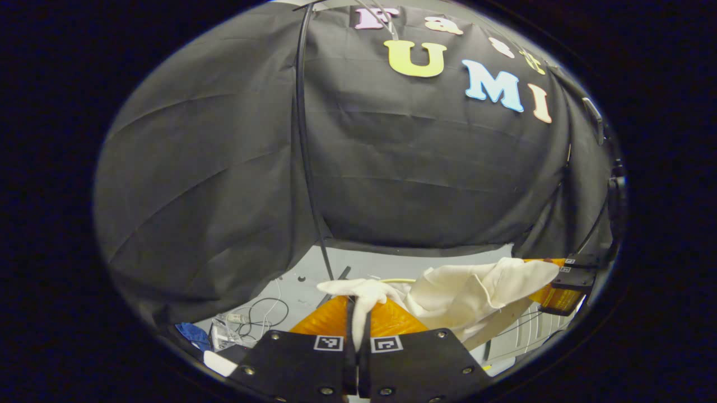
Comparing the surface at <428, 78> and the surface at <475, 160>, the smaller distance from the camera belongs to the surface at <428, 78>.
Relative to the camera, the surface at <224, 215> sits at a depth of 0.639 metres.
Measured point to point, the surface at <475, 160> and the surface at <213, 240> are 1.275 metres apart.
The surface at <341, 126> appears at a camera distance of 0.682 metres.
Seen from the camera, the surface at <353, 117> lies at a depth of 0.652 metres.
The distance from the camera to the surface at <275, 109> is 0.665 metres.
